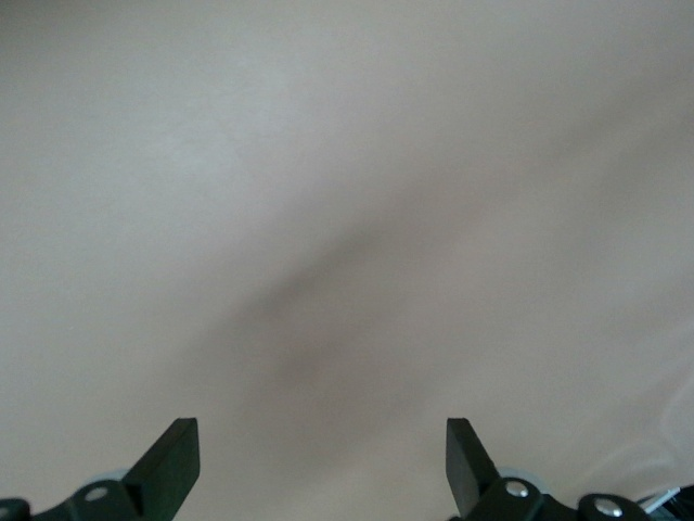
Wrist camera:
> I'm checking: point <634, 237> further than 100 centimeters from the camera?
no
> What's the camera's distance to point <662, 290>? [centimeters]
It's about 65.0 centimeters away.
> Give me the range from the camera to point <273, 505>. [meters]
Roughly 0.583 meters.
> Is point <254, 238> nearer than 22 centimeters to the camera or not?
no
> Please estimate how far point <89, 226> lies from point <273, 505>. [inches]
Around 17.2 inches, point to point.
